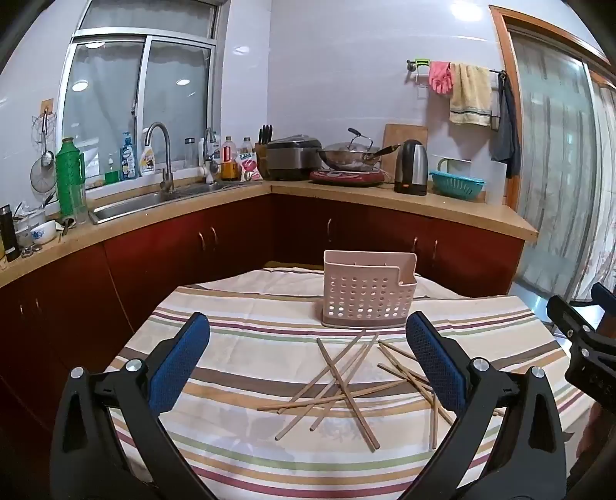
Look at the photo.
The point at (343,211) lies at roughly 91.3 cm from the camera.
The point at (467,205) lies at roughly 76.8 cm from the camera.
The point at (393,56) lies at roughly 98.2 cm from the camera.
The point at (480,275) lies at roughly 66.7 cm from the camera.
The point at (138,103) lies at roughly 90.4 cm from the camera.
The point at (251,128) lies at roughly 155.1 cm from the camera.
